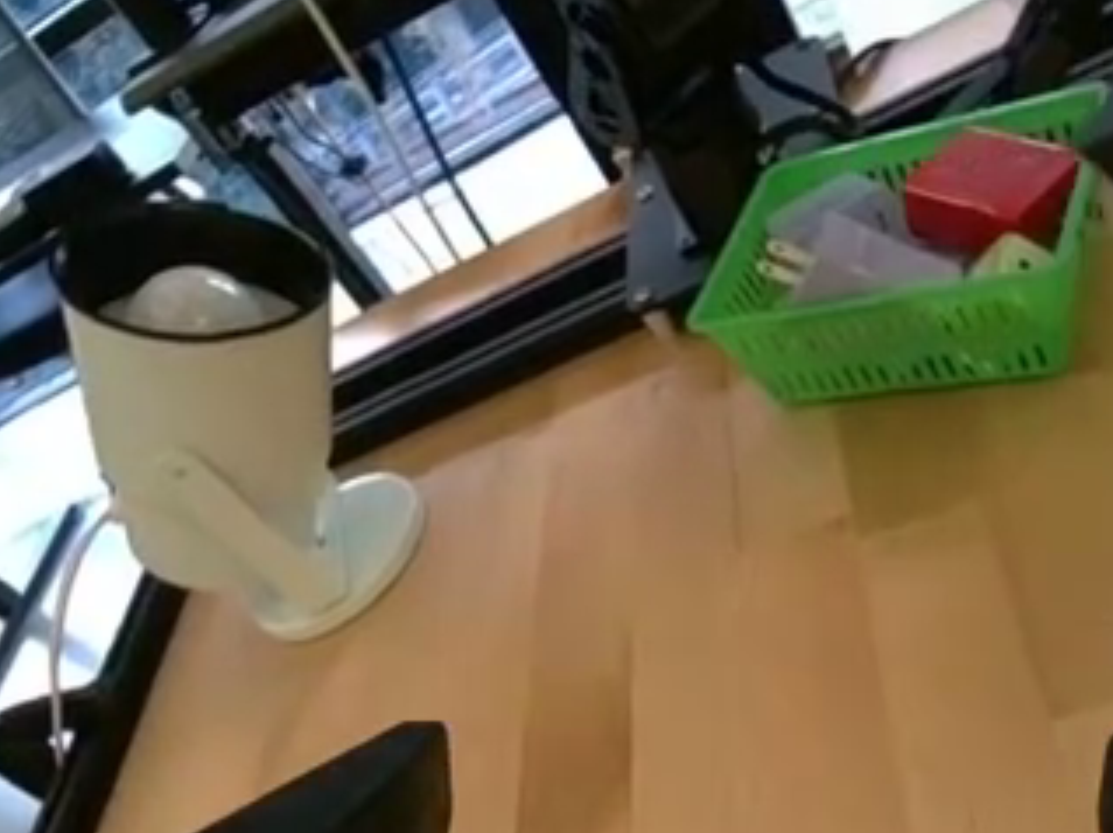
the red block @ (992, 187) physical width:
6 centimeters
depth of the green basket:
41 centimeters
